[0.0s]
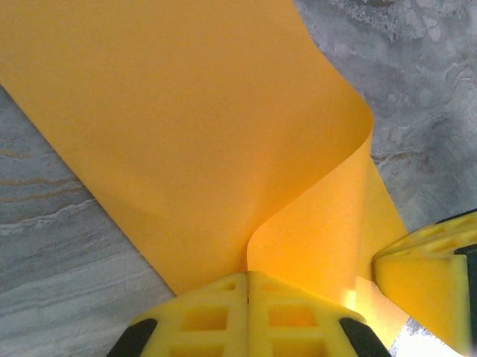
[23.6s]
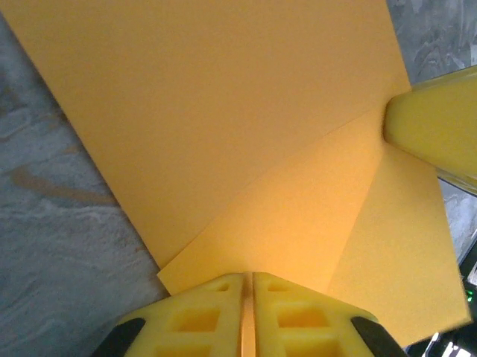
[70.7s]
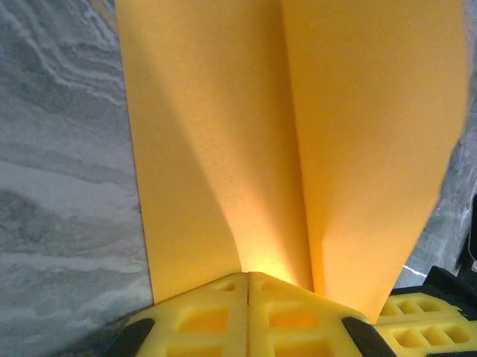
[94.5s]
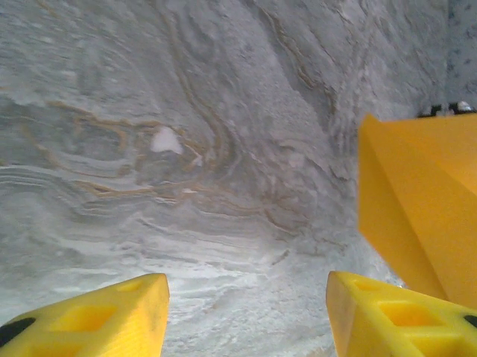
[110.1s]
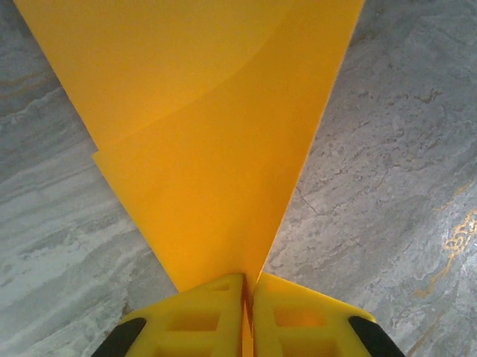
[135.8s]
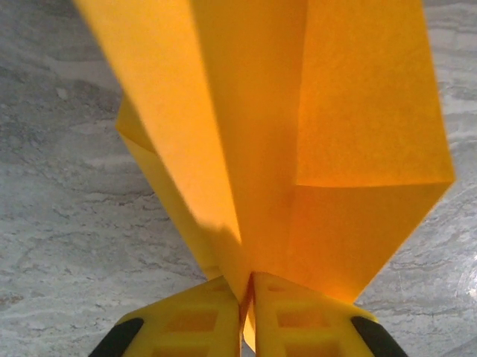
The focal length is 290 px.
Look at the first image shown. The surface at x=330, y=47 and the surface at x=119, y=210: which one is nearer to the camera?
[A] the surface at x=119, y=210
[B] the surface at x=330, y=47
[A]
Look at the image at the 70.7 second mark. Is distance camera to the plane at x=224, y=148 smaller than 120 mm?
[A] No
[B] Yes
[B]
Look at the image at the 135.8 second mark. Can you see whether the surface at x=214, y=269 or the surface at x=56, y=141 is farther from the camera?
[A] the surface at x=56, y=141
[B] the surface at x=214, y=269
[B]
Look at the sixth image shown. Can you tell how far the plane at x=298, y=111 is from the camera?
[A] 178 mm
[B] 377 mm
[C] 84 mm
[C]
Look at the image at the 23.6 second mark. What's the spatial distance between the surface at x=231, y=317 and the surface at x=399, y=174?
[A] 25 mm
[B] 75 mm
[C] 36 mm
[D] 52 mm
[B]
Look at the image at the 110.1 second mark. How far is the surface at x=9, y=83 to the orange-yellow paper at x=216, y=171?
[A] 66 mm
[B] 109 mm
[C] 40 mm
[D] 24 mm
[A]
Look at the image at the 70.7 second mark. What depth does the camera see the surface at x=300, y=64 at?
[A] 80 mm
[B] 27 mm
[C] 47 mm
[A]
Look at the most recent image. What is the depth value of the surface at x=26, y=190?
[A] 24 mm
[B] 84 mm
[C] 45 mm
[B]
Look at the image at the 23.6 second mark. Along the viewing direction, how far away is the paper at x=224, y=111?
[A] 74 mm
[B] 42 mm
[A]
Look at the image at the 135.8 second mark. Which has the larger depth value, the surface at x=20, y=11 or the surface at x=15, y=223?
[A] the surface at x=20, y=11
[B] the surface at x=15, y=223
[B]
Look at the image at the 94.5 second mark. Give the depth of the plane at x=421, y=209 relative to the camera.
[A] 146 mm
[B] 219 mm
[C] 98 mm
[B]
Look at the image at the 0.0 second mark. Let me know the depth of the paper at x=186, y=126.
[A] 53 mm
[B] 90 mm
[B]
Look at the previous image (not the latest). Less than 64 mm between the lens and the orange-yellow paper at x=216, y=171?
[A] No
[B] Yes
[A]
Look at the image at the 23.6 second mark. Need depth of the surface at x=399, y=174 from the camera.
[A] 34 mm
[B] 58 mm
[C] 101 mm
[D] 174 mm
[C]
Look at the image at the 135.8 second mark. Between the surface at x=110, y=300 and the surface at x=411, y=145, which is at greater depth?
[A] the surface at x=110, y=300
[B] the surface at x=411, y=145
[A]
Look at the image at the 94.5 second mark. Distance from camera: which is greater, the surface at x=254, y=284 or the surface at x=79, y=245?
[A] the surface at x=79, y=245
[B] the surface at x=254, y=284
[B]
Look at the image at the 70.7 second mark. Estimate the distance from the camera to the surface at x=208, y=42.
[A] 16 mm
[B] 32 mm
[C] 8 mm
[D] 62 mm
[D]
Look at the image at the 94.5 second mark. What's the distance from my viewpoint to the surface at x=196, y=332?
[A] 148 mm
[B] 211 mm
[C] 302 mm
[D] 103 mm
[B]
